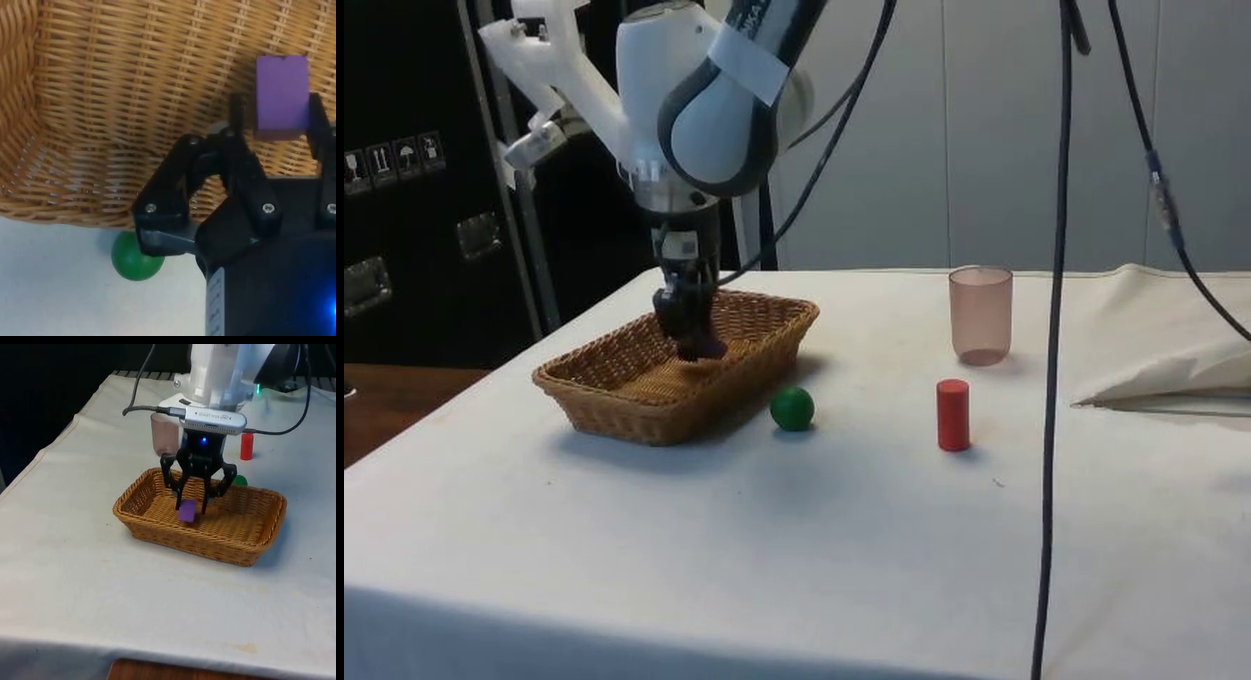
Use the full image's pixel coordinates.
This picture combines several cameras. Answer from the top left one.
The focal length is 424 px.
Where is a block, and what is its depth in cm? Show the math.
Location: (283, 83)
Endpoints: (281, 140), (283, 56)
Size in pixels = √((283 − 281)² + (140 − 56)²) = 84 px
Actual size ≈ 4.5 cm
Distance from the camera = focal length × actual size ÷ size in pixels = 424 × 4.5 ÷ 84 = 22.7 cm
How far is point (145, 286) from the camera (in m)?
0.39
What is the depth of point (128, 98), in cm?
27.3
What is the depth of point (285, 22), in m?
0.26
